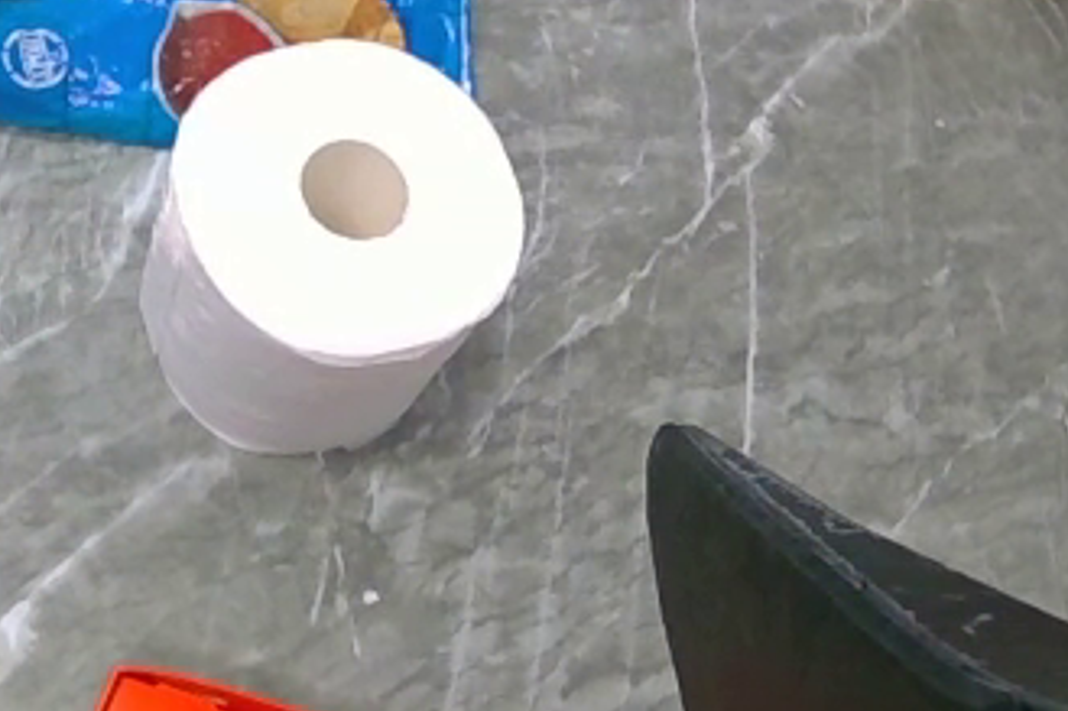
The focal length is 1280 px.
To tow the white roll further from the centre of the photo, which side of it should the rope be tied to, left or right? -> left
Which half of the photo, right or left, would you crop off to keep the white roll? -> right
